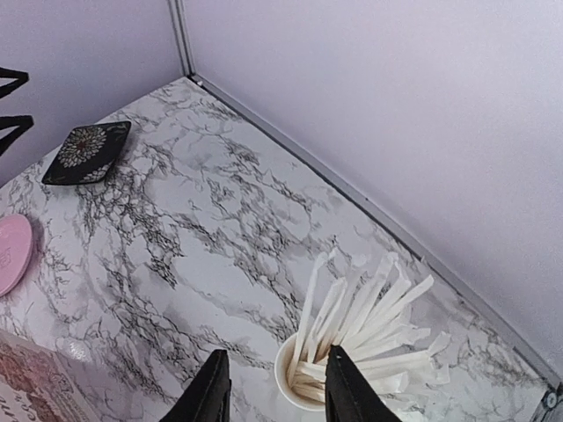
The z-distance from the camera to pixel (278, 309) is 41.2 centimeters.
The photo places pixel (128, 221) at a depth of 50.7 centimeters.
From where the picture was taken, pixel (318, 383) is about 28.3 centimeters away.
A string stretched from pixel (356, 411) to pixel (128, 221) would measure 53.1 centimeters.
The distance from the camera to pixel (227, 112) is 68.1 centimeters.
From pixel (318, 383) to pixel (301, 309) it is 13.7 centimeters.
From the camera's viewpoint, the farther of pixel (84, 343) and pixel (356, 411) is pixel (84, 343).
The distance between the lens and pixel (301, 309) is 41.2 centimeters.
